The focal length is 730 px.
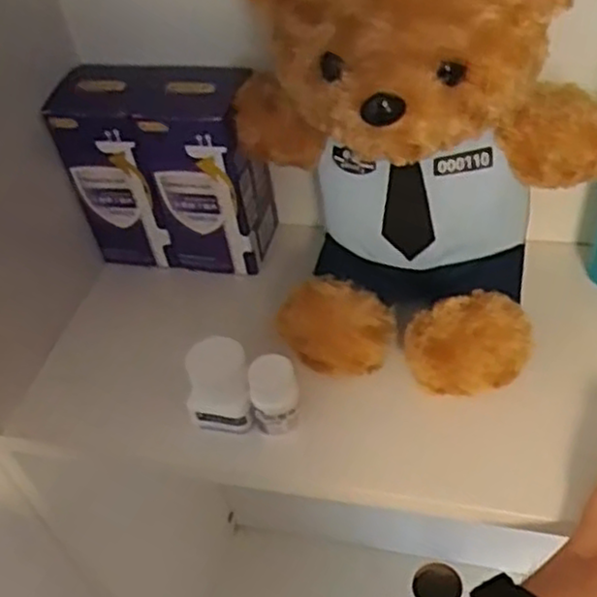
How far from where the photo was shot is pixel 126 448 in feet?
1.885

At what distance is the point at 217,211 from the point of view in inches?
19.34

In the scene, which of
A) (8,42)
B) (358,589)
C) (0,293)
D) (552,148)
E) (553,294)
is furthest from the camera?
(358,589)

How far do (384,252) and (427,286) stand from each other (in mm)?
69

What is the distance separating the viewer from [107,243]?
52.2 centimetres

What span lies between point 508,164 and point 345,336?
134 mm

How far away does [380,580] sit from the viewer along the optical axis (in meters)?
0.956

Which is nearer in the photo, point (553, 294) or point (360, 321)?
point (360, 321)

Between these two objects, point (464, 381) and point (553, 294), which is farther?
point (553, 294)

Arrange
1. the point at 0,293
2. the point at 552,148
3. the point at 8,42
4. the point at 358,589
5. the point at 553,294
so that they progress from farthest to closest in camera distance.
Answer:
the point at 358,589
the point at 0,293
the point at 8,42
the point at 553,294
the point at 552,148

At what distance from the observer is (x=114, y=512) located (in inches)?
23.54

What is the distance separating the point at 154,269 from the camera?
538 millimetres

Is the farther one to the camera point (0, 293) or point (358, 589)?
point (358, 589)

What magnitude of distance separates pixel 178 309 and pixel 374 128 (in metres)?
0.244

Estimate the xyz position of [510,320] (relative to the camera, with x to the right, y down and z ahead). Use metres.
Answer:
(0.118, 0.012, 0.405)

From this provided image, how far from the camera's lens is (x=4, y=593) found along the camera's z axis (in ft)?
1.742

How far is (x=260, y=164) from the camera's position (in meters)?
0.497

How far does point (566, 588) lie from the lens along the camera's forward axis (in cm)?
32.2

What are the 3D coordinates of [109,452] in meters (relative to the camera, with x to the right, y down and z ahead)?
(-0.144, 0.117, 0.557)

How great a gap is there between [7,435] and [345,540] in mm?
598

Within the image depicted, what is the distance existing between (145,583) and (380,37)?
55.4cm

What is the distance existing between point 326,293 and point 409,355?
0.200 feet

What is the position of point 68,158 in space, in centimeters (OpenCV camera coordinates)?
(-15.3, -9.3, 49.2)
